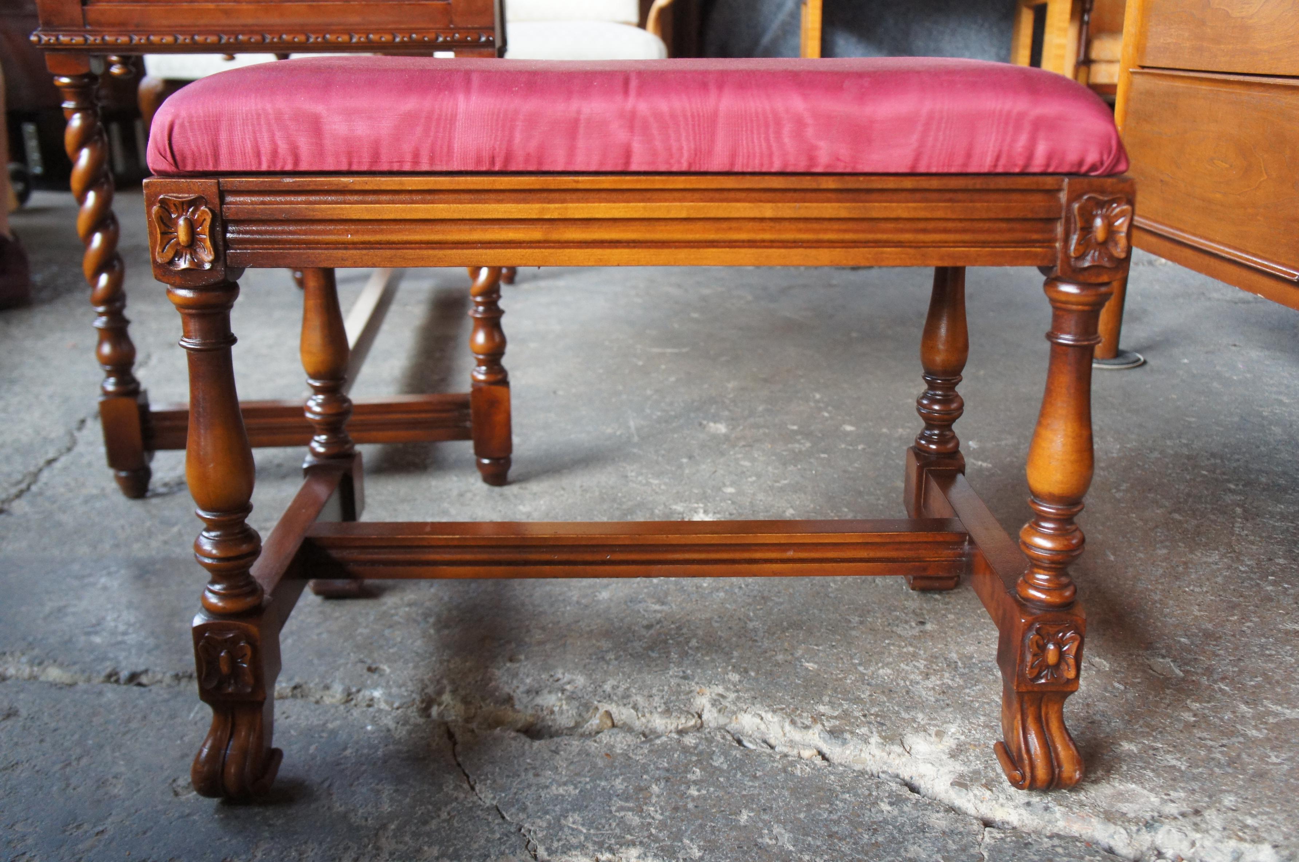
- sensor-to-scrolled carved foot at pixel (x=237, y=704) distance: 1.104 m.
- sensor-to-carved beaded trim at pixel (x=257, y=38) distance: 1.362 m.
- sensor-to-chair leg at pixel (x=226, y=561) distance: 1.083 m.
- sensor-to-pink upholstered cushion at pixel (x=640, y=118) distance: 0.992 m.
